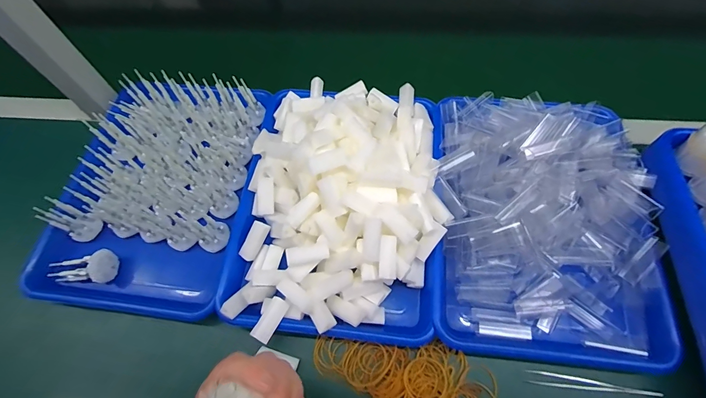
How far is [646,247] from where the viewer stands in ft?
1.25

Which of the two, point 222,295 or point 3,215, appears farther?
point 3,215

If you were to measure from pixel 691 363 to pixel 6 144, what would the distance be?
94.2cm

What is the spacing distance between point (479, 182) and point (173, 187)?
0.40m

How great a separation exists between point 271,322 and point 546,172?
353 millimetres

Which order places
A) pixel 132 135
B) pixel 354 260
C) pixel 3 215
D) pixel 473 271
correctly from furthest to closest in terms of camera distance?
pixel 3 215
pixel 132 135
pixel 473 271
pixel 354 260

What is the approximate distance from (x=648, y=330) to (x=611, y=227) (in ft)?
0.38

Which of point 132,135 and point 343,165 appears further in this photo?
point 132,135

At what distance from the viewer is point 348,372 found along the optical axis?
0.38 metres

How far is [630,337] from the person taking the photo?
373 mm

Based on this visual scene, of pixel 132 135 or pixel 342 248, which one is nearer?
pixel 342 248

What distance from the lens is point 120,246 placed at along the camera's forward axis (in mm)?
454

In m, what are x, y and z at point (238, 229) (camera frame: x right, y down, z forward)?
(-0.140, 0.037, 0.430)

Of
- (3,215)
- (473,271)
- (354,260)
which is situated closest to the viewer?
(354,260)

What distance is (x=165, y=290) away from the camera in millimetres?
434

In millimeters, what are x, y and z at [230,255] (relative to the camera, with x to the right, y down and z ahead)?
(-144, 66, 414)

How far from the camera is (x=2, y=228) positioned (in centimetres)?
56.8

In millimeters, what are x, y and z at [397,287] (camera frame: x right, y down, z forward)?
(53, 104, 417)

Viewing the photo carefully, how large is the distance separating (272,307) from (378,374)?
0.13 meters

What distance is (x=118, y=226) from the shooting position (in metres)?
0.45

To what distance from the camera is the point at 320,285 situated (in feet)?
1.22

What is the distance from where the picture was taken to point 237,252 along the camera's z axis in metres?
0.42

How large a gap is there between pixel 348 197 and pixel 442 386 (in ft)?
0.72
